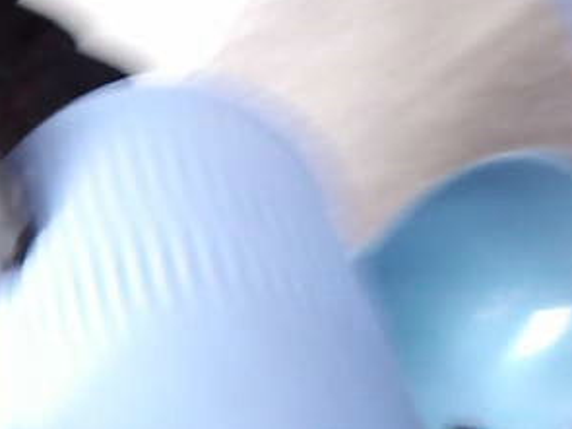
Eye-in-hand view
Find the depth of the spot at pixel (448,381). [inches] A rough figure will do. 11 in
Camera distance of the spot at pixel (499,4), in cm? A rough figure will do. 43 cm
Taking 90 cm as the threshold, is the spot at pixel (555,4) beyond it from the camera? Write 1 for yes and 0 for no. 0
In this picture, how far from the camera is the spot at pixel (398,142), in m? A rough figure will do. 0.44 m
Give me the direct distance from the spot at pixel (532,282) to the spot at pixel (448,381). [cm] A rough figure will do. 4 cm
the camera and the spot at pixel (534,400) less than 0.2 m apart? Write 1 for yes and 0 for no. 0
